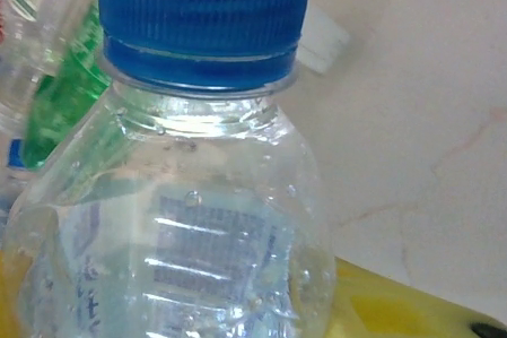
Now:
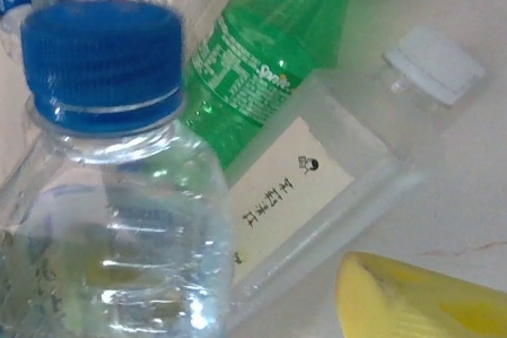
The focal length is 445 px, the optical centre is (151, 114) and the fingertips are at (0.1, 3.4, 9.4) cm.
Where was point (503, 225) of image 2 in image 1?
[378, 190]
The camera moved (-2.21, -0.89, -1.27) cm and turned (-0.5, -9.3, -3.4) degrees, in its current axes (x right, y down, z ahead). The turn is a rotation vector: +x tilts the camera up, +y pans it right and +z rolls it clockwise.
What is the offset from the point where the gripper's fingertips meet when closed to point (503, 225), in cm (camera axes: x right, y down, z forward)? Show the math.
In image 1: (378, 190)
Lens distortion: small
Without the rotation = (378, 190) rotated by (0.5, 9.3, 3.4) degrees = (472, 211)
Disparity in x = 472 - 503 = -31 px
Pixels from centre = 472 - 151 = 321 px
Depth = (focal length * move right - pixels from centre * move ahead) / disparity = (445 * (-2.21) - 321 * (-1.27)) / (-31) = (-983.45 - (-407.67)) / (-31) = -575.78 / (-31) = 18.6 cm
Right of the camera ~ 14.9 cm
Down from the camera ~ 4.7 cm
Offset = (right, down, depth) - fingertips = (14.9, 4.7, 18.6) - (0.1, 3.4, 9.4) = (14.8, 1.3, 9.2) cm
Between the fingers? no
